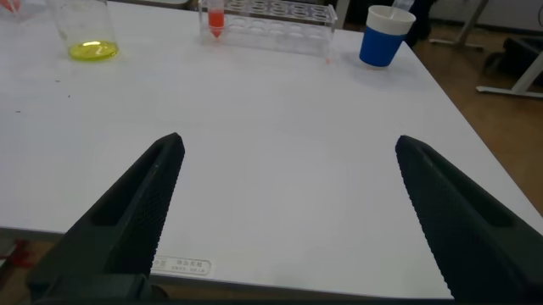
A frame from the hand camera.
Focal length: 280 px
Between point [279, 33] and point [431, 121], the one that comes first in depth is point [431, 121].
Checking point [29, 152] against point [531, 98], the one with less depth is point [29, 152].
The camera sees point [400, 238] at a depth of 25.6 cm.
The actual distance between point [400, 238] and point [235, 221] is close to 15.4 cm.
